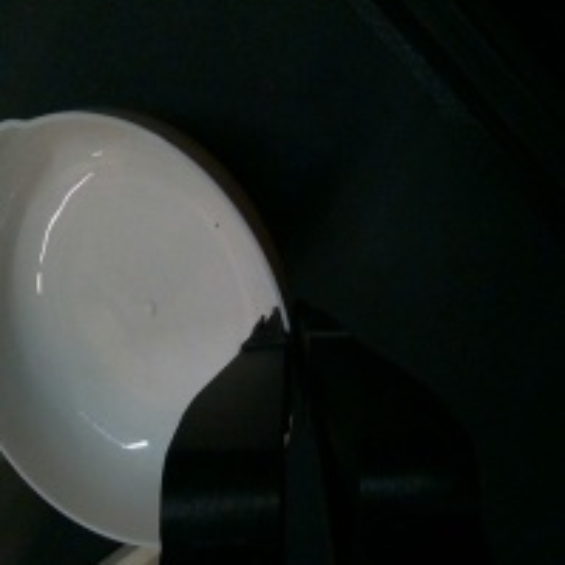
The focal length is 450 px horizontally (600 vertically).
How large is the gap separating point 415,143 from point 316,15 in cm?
5.0

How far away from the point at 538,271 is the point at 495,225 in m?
0.026

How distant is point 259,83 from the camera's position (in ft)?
0.497

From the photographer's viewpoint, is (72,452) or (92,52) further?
(72,452)

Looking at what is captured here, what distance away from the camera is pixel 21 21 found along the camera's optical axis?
0.452ft

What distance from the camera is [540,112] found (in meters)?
0.162

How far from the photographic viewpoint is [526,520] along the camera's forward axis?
218 millimetres

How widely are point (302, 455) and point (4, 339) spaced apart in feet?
0.402

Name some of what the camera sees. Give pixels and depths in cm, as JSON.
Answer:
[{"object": "white round pan", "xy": [106, 282], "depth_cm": 16.2}]

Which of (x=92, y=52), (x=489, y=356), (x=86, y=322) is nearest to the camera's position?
(x=92, y=52)

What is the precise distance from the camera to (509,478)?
210 mm

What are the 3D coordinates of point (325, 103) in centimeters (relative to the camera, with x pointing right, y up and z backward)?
(1.5, 4.7, -15.6)

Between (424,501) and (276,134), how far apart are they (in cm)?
11.0

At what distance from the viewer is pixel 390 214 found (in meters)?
0.169

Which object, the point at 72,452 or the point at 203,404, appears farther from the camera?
the point at 72,452

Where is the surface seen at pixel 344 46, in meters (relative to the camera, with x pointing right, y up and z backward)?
(0.021, 0.060, -0.152)

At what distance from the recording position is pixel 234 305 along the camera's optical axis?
0.163 meters

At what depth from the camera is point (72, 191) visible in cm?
15.2
